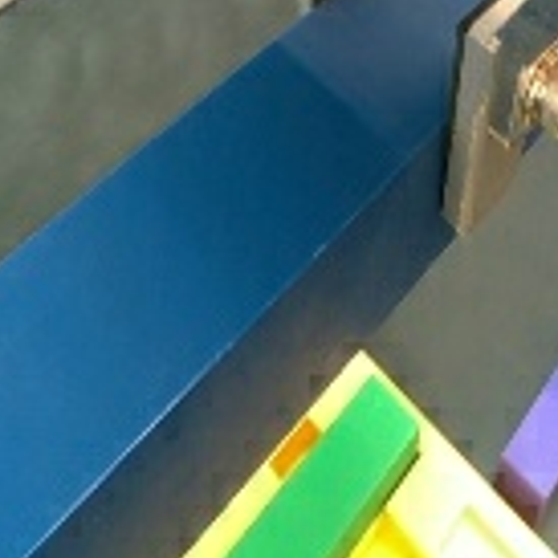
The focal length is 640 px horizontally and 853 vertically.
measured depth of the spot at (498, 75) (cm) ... 12
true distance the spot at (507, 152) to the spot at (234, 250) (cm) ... 6
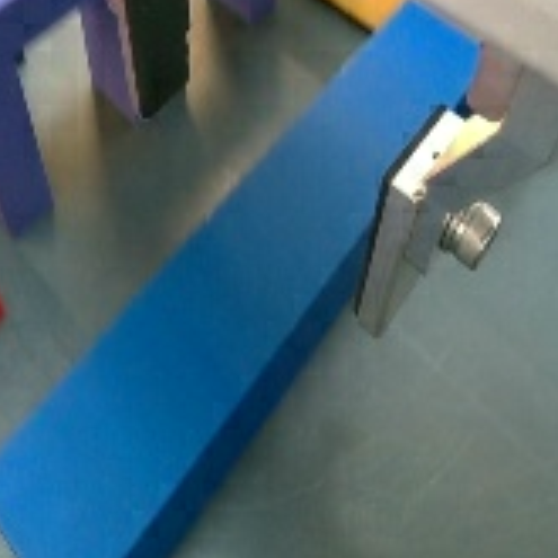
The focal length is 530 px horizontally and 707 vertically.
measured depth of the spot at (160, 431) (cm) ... 13
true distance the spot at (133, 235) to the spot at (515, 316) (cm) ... 14
